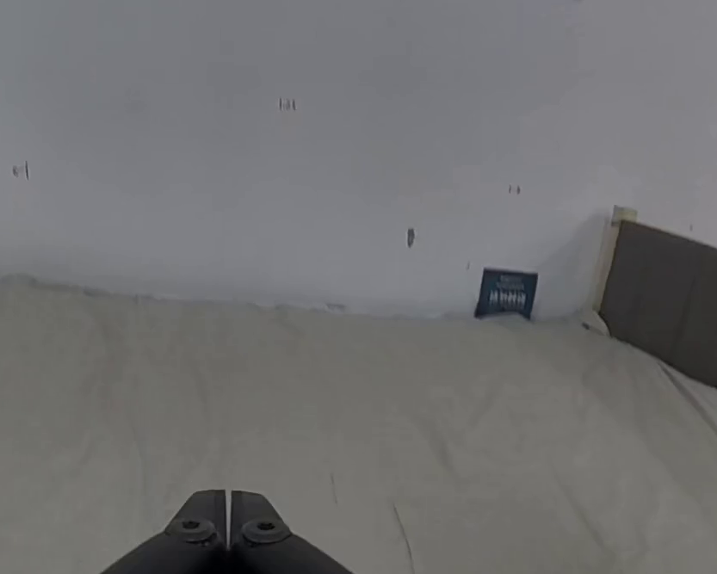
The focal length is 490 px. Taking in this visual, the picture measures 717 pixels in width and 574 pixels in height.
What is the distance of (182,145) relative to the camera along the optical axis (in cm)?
104.5

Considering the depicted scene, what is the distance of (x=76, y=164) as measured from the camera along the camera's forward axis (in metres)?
0.99

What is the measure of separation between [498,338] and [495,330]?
6.6 cm

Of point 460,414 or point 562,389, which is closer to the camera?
point 460,414

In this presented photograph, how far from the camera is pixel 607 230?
1.33m

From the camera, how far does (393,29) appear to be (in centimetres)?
108.0

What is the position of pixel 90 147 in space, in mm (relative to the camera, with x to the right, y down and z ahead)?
(-613, -333, 993)

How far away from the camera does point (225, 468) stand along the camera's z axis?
0.51 meters

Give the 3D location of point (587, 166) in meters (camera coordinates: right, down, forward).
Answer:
(0.662, -0.327, 1.295)

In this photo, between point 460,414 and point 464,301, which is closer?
point 460,414

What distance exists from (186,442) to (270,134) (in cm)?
77.3

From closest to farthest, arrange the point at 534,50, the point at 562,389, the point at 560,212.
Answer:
1. the point at 562,389
2. the point at 534,50
3. the point at 560,212

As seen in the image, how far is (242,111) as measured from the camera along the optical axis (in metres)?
1.06

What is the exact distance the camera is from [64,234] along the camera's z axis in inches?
40.67

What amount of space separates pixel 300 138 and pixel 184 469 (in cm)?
82.7

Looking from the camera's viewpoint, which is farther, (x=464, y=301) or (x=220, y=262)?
(x=464, y=301)

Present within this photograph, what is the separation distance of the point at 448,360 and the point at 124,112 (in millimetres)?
892

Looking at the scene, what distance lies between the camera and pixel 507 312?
1354 mm

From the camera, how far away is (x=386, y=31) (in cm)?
107.8

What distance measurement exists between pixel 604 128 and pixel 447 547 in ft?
4.07

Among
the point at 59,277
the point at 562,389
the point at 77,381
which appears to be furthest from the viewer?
the point at 59,277

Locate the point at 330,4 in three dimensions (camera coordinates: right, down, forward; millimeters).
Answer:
(-36, -657, 1029)

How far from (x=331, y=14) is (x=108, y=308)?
2.741ft
